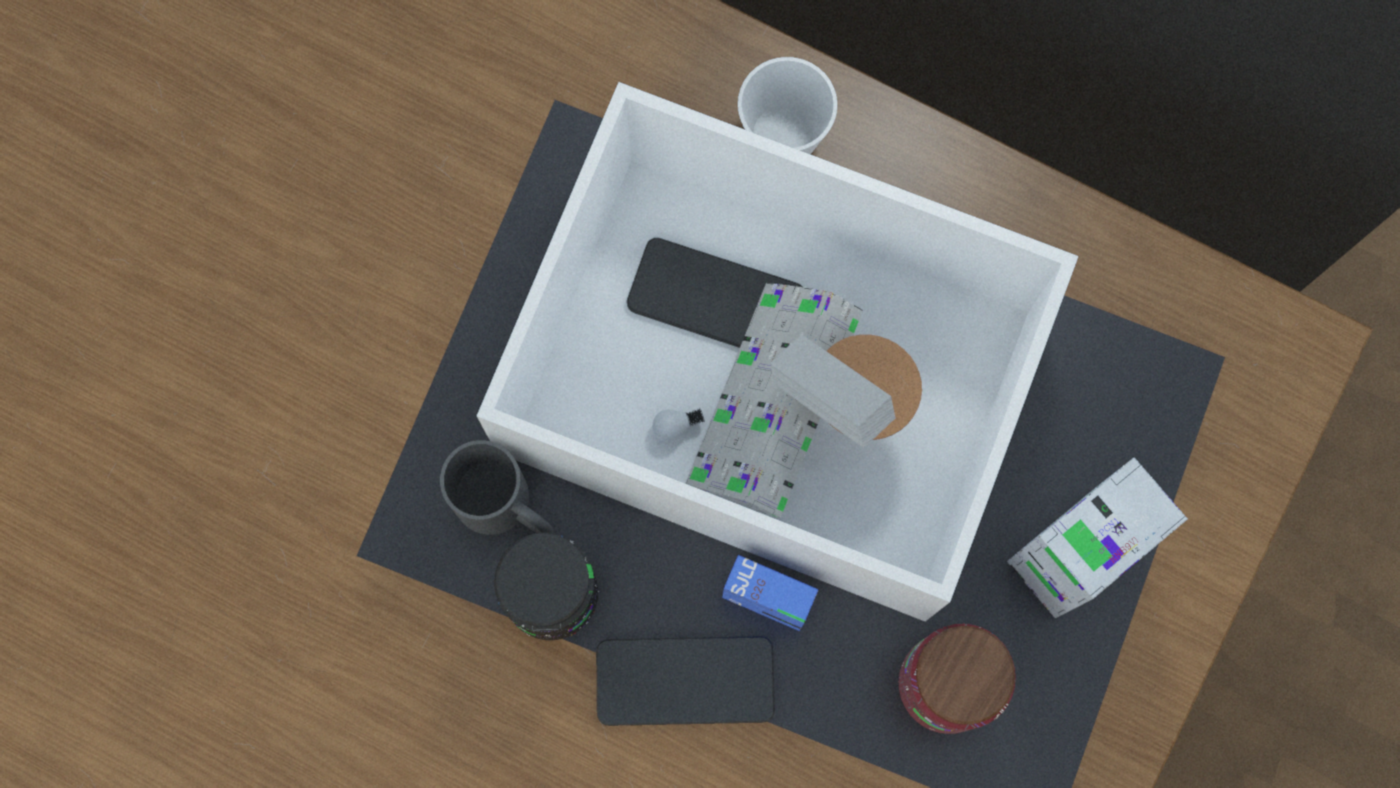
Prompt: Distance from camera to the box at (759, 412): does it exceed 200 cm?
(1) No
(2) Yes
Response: (1) No

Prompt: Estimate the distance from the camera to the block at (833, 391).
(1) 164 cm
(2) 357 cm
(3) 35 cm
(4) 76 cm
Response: (1) 164 cm

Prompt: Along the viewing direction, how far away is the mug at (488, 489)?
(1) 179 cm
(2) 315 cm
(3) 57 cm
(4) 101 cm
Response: (1) 179 cm

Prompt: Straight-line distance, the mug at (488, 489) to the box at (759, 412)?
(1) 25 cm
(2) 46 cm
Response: (1) 25 cm

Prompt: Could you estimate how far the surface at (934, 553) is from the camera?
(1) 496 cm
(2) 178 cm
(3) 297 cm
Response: (2) 178 cm

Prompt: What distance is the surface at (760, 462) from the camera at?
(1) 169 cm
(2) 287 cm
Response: (1) 169 cm

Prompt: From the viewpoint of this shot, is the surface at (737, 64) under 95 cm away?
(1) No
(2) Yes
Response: (1) No

